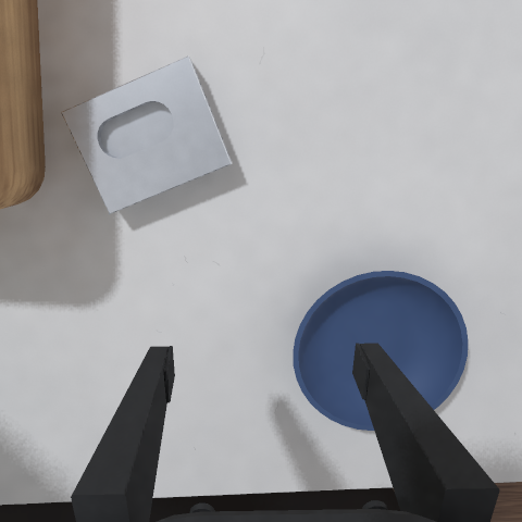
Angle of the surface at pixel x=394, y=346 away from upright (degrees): 90 degrees
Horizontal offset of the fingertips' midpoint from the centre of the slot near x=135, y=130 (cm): 10 cm
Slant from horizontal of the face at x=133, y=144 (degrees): 0 degrees
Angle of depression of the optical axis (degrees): 75 degrees
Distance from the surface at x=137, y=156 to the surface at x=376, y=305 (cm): 15 cm
